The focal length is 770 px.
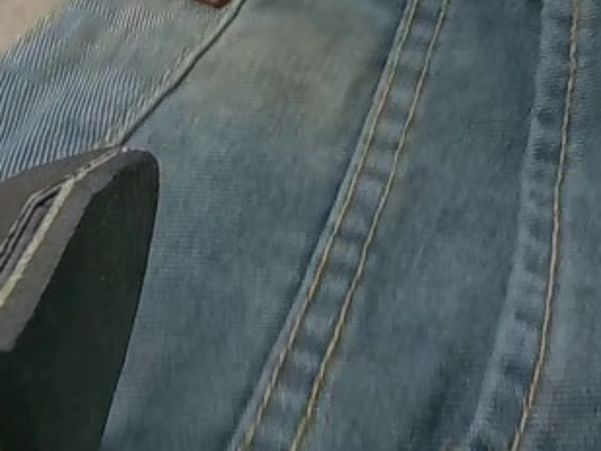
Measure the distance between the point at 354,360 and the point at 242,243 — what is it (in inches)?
1.53

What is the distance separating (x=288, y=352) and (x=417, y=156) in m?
0.06

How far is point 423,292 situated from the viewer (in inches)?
6.87

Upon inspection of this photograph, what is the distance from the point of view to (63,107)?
7.47 inches

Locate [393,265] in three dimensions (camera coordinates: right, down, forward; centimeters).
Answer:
(2.2, 0.9, 17.8)

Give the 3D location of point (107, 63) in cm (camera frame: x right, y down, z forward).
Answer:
(-4.9, -4.2, 19.8)

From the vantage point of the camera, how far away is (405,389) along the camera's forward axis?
0.16m

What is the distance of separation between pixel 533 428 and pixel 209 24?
12.9cm

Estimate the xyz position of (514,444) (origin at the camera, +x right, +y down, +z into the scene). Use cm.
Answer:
(4.5, 4.5, 16.1)

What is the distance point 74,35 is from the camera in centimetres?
20.1

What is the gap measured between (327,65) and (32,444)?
0.15m

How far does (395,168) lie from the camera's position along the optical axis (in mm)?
193

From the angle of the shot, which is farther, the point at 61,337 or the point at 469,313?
the point at 469,313

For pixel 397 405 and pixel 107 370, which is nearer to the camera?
pixel 107 370

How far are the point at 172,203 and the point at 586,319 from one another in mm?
100

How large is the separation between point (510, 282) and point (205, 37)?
10.1 cm

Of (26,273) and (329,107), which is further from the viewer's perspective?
(329,107)

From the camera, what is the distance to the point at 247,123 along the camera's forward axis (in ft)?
0.64

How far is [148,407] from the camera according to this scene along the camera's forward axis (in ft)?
0.54

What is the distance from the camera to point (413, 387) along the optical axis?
0.16 metres

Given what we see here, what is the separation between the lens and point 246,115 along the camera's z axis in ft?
0.65
